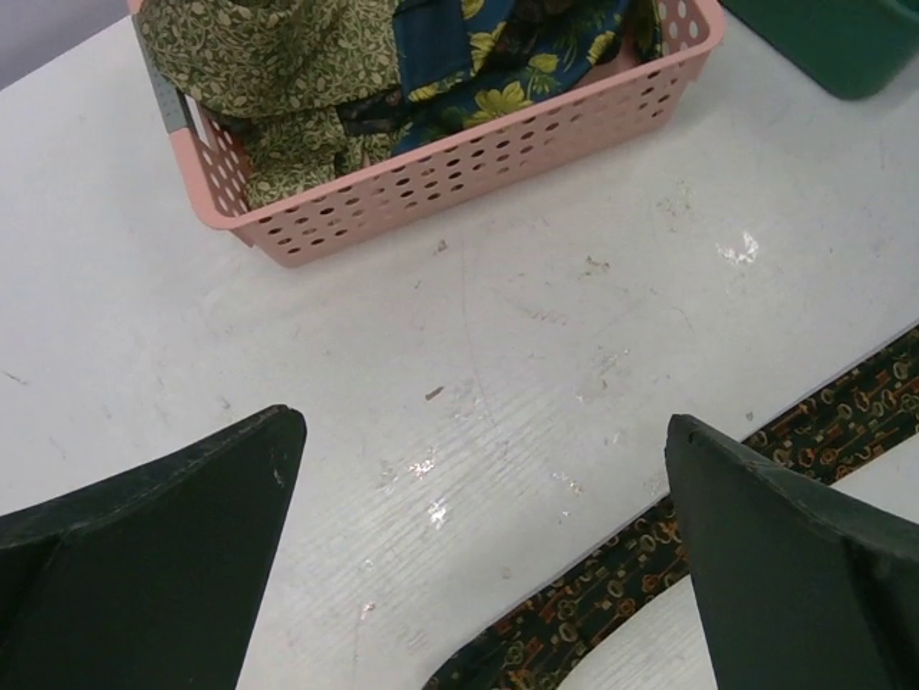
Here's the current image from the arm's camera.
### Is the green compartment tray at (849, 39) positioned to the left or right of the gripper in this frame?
Right.

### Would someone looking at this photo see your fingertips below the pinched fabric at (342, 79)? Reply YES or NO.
YES.

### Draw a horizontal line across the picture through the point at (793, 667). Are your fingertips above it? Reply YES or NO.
YES.

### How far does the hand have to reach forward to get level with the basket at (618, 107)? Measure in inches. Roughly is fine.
10in.

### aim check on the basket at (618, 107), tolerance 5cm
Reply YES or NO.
NO.

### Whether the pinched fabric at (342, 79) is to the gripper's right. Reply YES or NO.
NO.

